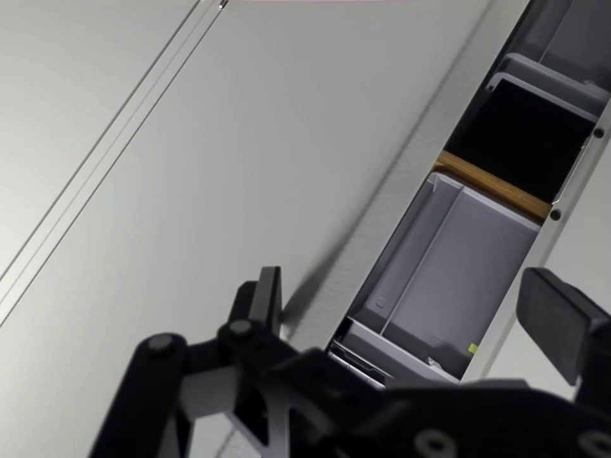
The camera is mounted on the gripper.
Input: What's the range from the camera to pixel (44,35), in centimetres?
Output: Somewhere near 74.5 cm.
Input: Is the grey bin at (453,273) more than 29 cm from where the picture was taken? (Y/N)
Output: Y.
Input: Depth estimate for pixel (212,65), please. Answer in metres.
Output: Pixel (212,65) sits about 0.713 m away.
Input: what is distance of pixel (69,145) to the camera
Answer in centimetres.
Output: 70.5 cm, roughly.
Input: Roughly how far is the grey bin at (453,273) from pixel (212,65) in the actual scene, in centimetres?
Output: Best guess: 50.7 cm.
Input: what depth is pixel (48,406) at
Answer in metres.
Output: I'd say 0.629 m.
